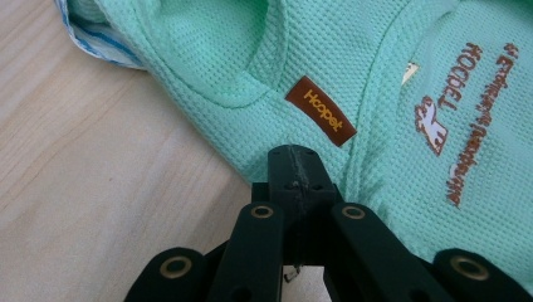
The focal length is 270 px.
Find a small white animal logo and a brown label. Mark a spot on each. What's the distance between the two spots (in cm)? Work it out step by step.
Small white animal logo: pixel (430, 127), depth ≈ 10.6 cm
Brown label: pixel (309, 98), depth ≈ 9.7 cm
Offset across the image ≈ 5.0 cm
Depth offset = 10.6 - 9.7 = 0.9 cm
Total distance = √(offset across the image² + depth offset²) = √(5.0² + 0.9²) = 5.1 cm
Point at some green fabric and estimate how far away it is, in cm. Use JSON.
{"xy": [228, 52], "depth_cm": 10.1}
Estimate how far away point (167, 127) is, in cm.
11.6
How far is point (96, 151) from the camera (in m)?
0.110
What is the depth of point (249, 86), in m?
0.099
